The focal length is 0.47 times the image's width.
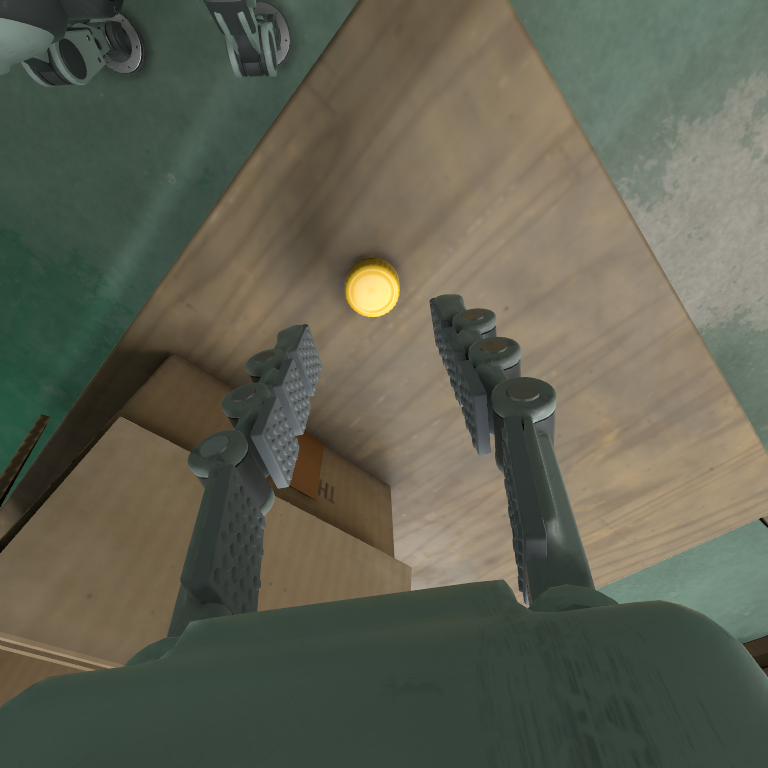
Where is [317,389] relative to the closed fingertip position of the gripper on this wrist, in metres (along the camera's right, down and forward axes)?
(-0.041, 0.015, 0.110)

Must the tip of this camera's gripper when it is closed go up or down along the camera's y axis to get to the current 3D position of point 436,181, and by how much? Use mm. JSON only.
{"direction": "up", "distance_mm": 91}

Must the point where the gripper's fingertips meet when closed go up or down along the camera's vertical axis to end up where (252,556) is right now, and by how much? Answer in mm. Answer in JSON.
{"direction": "down", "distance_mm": 52}

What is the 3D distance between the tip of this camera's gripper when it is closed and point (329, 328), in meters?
0.093

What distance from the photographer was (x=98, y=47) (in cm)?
64.9

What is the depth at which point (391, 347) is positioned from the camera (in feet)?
0.796

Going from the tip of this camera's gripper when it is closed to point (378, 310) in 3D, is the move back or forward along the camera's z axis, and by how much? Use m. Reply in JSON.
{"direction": "forward", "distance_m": 0.066}

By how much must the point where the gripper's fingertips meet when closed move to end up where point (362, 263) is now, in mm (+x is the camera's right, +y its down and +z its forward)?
(-8, -54, 57)

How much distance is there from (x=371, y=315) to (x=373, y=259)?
1.21 inches

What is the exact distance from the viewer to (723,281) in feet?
3.324

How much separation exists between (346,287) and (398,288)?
0.094ft

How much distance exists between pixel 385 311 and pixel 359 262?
0.030 m

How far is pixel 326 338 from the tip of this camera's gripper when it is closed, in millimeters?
96

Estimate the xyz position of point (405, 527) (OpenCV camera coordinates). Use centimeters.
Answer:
(2.0, 13.1, 34.4)

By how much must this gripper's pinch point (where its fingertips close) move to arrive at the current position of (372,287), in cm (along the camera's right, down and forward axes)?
(-0.2, -4.1, 5.9)

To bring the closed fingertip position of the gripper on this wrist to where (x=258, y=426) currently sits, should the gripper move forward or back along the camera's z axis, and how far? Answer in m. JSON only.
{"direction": "back", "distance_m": 0.045}

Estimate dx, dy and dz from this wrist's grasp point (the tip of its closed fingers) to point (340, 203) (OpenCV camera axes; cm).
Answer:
(-1.8, -8.2, 4.7)

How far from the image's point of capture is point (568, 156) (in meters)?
0.187

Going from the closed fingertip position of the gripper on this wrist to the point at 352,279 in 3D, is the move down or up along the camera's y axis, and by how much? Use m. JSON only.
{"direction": "up", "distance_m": 0.045}

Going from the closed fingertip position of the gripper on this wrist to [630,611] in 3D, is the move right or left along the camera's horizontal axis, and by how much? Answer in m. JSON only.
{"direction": "right", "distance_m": 0.029}
